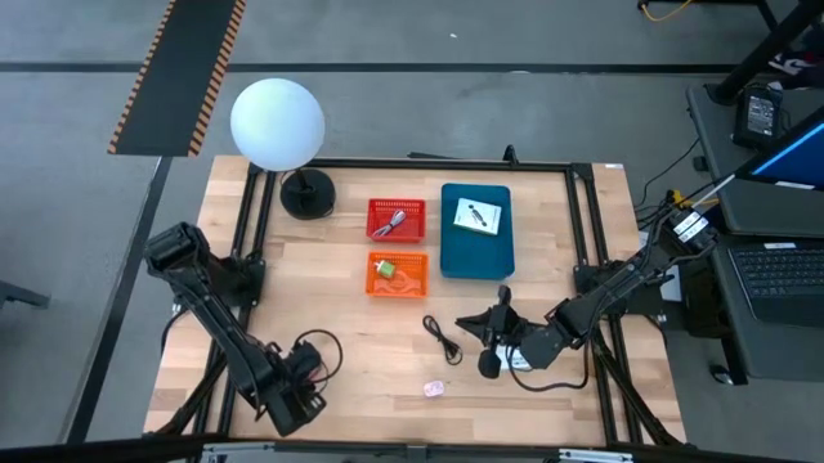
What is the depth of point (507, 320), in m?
0.773
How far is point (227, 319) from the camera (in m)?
0.659
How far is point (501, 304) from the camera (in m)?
0.867
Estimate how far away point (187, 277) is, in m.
0.635
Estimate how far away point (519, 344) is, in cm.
80.0
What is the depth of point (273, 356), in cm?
69.6
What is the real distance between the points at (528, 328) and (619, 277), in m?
0.195
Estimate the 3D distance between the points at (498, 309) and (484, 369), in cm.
11.8
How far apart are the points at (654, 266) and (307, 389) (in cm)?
68.7
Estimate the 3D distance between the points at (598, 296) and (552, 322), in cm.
9.3
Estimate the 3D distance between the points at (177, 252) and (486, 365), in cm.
58.1
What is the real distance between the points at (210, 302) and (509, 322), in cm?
52.2
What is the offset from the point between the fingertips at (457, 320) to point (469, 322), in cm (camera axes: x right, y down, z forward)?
2.3, 0.0, -1.1
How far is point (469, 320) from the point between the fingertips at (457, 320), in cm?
2.8
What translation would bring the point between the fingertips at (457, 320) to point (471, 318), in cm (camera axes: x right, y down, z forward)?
2.8, -0.9, -1.6
